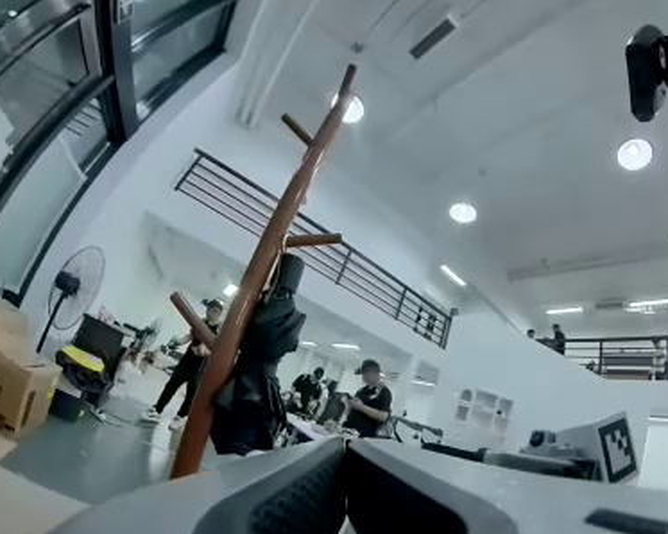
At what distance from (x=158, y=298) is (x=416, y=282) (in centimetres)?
646.5

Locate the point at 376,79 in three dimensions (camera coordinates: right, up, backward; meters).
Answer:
(0.680, 3.082, -4.057)

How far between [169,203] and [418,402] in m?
6.433

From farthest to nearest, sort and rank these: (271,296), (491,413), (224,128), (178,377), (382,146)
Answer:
(382,146), (224,128), (491,413), (178,377), (271,296)

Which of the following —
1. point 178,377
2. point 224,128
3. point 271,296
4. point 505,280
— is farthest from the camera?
point 505,280

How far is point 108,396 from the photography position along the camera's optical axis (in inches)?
92.93

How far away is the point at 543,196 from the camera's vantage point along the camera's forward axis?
4.565m

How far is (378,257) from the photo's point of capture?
5390 mm

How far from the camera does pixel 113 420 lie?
1.905 meters

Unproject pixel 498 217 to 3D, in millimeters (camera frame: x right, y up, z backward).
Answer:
(3608, 1175, -5465)

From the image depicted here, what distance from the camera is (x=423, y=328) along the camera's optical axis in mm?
5654

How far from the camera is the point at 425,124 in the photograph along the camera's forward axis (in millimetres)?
4462

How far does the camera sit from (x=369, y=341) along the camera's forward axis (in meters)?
5.176

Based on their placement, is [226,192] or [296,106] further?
[296,106]

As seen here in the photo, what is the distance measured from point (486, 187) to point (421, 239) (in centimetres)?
184.9

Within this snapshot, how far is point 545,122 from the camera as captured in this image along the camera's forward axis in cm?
352.9

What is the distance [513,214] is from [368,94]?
12.436 ft

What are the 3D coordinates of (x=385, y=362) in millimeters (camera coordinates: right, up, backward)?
(1195, -2173, -5821)

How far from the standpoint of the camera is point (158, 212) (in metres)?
3.467

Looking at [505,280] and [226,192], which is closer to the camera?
[226,192]

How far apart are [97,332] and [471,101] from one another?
5.824m

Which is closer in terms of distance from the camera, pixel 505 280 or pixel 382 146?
pixel 382 146

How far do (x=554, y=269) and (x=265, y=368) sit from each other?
7.952m
